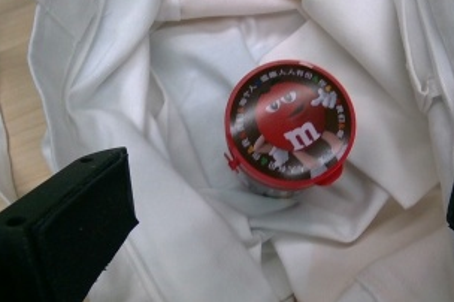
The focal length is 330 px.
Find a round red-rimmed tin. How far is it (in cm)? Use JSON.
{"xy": [290, 114], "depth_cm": 15.5}
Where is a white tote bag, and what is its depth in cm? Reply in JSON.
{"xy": [341, 262], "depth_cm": 19.7}
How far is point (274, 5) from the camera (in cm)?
24.0
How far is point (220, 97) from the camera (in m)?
0.244
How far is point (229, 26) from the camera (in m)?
0.249
